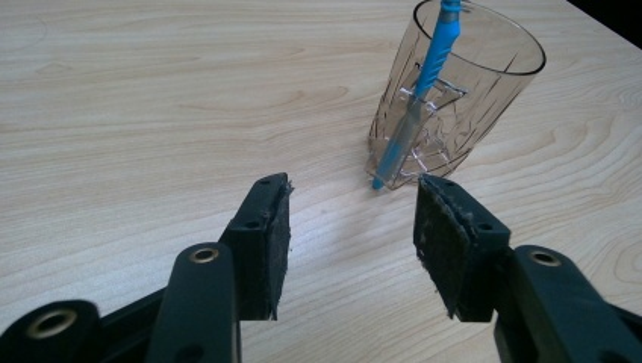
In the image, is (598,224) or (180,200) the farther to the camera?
(598,224)

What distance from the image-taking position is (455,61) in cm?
16.2

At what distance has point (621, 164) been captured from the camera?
0.306m

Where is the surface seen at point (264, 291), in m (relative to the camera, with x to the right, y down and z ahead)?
(-0.014, 0.026, 0.079)

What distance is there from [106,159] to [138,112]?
1.77 inches

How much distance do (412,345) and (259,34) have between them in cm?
29.6

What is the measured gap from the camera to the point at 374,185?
0.226 m

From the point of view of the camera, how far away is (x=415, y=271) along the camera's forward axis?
7.87 inches

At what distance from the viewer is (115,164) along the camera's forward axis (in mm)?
204

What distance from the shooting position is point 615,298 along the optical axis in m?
0.215

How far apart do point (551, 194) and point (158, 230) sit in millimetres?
290

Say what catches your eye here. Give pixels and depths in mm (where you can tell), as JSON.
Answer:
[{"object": "toothbrush", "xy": [424, 91], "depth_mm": 166}, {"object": "glass", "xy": [455, 97]}]

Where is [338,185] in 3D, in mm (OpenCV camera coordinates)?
(12, 2, 228)

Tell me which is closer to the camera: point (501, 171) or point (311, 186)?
point (311, 186)

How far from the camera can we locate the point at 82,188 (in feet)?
0.624

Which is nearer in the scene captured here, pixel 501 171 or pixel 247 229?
pixel 247 229

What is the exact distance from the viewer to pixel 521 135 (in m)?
0.303

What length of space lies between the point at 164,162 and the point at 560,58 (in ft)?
1.579
